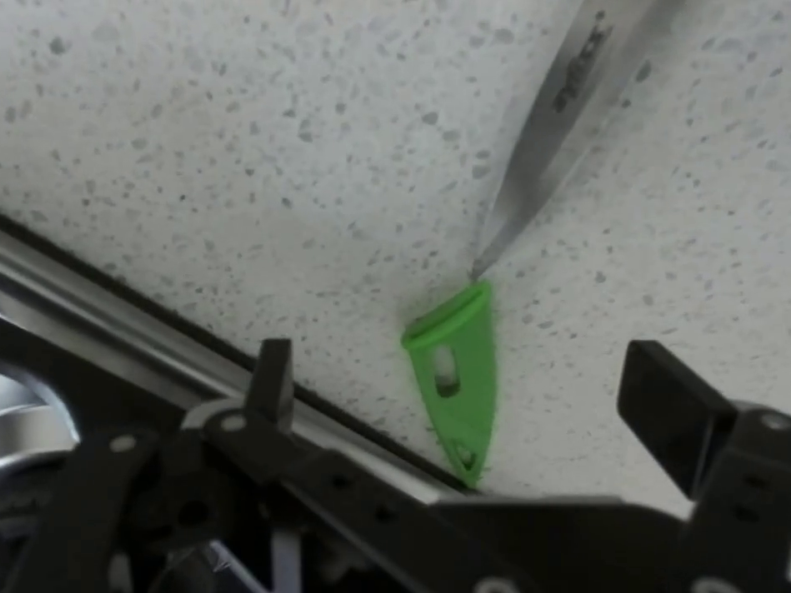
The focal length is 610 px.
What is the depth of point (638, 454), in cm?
24.0
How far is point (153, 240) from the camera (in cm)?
17.5
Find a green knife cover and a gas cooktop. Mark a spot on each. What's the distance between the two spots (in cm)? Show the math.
Green knife cover: pixel (471, 392), depth ≈ 21.0 cm
Gas cooktop: pixel (51, 286), depth ≈ 17.1 cm
Offset across the image ≈ 13.1 cm
Depth offset = 21.0 - 17.1 = 3.9 cm
Total distance = √(offset across the image² + depth offset²) = √(13.1² + 3.9²) = 13.7 cm
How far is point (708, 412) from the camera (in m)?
0.125
